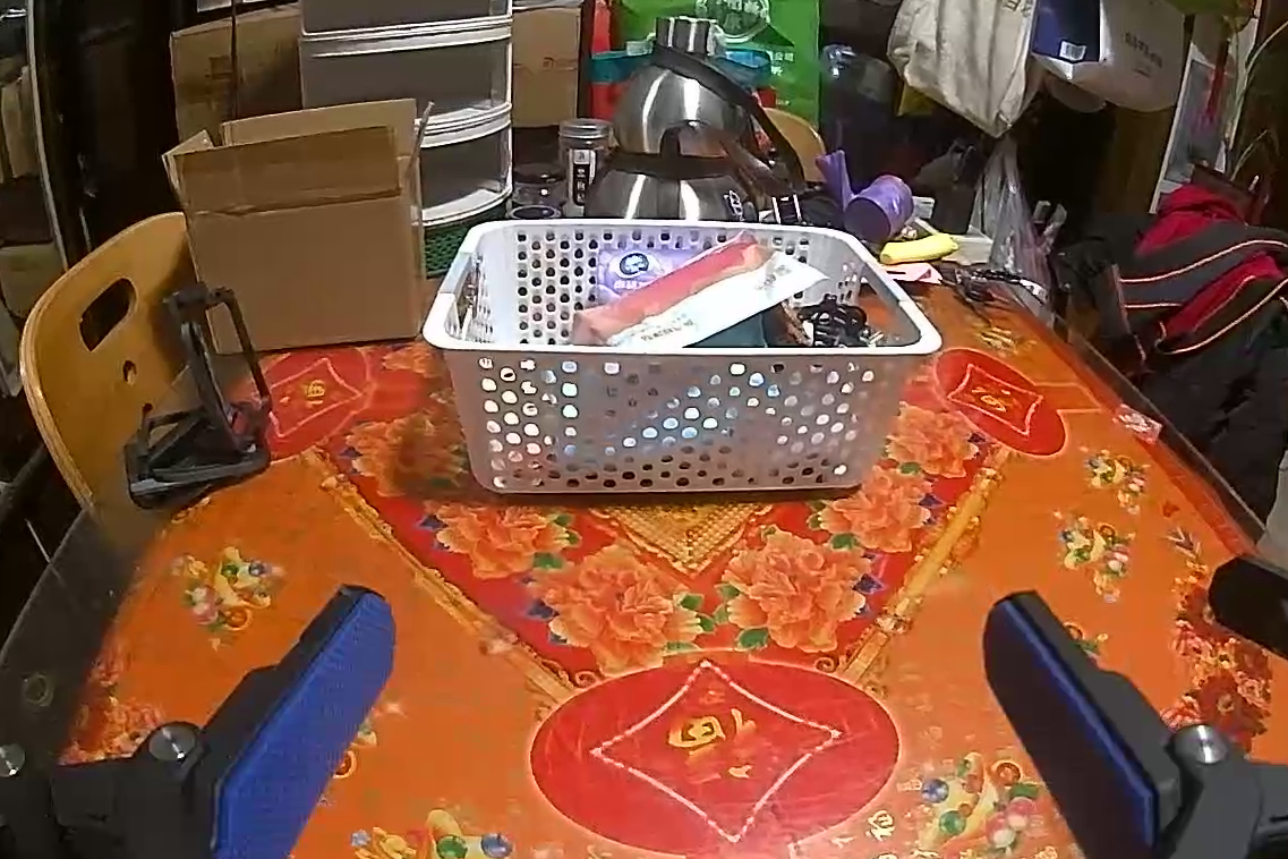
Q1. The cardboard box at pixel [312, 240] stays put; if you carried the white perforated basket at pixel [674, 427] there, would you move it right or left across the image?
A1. Left

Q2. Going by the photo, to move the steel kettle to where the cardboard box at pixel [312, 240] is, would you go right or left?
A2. Left

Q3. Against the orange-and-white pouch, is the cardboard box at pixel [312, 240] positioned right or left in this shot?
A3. Left

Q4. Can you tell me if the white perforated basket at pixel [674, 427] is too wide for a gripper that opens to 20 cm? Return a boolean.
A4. True

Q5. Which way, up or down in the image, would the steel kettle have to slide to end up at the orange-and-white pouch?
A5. Down

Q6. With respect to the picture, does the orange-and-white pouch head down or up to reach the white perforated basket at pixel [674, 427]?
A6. Down

